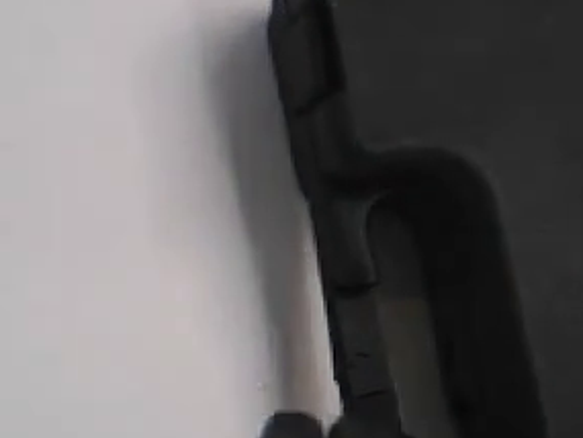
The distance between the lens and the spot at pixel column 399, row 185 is 31.3 centimetres.
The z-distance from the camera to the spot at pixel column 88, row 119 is 35.0 centimetres.
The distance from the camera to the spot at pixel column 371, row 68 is 31.0 centimetres.
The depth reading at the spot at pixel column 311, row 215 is 32.1 centimetres.
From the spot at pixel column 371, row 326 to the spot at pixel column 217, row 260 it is 6.5 centimetres.
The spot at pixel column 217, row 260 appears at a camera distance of 34.4 centimetres.
